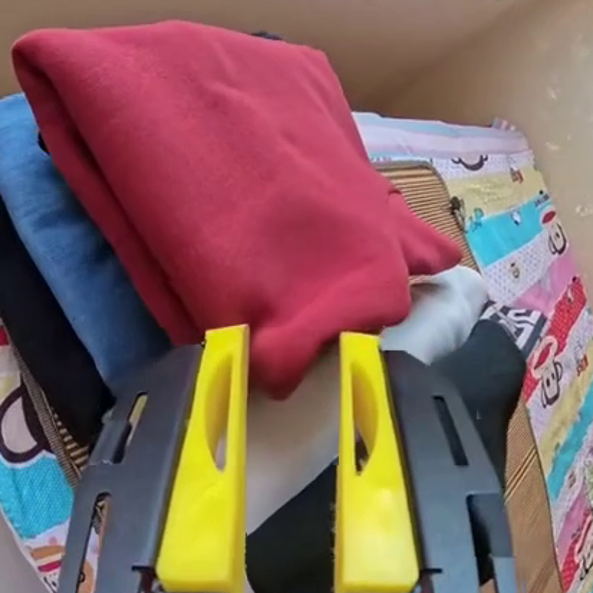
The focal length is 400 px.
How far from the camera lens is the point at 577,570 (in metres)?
1.133

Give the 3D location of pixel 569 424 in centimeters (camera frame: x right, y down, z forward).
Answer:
(106.1, 46.9, 130.1)

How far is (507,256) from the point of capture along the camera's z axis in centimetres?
135.5

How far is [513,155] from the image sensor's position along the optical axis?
1705mm

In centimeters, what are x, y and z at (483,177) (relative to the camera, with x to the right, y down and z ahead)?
(71.6, -47.4, 144.6)

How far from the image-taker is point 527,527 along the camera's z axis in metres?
1.027

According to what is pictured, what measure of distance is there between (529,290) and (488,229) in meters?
0.287

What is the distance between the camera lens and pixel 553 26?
59.39 inches

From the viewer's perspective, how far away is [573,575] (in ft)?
3.638

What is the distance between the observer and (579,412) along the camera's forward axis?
1.371 metres

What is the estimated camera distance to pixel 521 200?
1.587m

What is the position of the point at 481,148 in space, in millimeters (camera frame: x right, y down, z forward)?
(761, -629, 1534)

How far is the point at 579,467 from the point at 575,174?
1.334 metres

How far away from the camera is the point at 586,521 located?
1.239 meters
